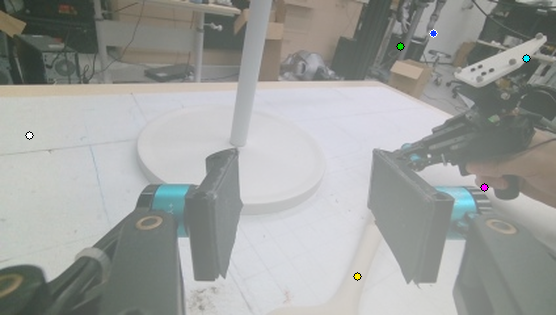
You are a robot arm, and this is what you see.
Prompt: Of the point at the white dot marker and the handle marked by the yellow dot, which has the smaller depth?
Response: the handle marked by the yellow dot

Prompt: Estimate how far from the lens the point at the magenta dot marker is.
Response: 34.0 cm

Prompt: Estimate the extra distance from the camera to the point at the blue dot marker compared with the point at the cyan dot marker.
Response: 332.6 cm

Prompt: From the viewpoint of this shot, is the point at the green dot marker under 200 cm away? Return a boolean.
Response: false

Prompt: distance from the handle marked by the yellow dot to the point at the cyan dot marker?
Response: 26.2 cm

